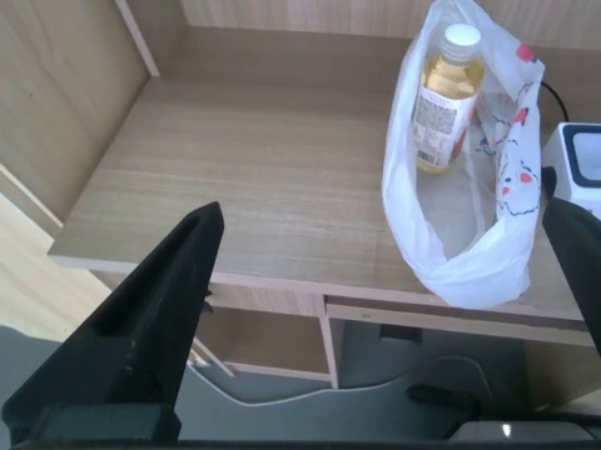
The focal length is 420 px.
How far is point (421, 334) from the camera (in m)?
1.095
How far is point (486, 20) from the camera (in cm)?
47.9
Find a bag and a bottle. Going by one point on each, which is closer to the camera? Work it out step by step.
Bag: pixel (461, 213), depth ~ 49.1 cm
Bottle: pixel (452, 75), depth ~ 41.2 cm
Comparison: 41.2 < 49.1
Answer: bottle
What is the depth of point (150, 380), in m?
0.084
